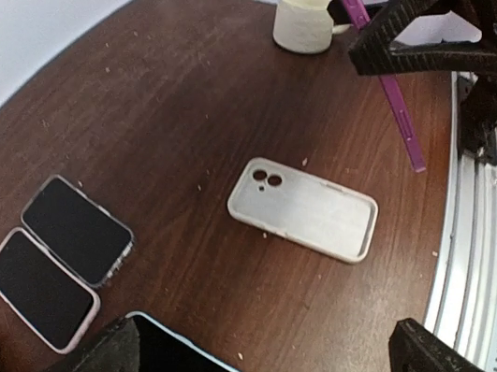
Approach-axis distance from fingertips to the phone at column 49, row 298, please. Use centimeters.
11.5cm.
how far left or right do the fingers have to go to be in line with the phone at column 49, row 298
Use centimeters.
21.7cm left.
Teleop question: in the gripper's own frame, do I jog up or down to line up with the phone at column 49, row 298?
Down.
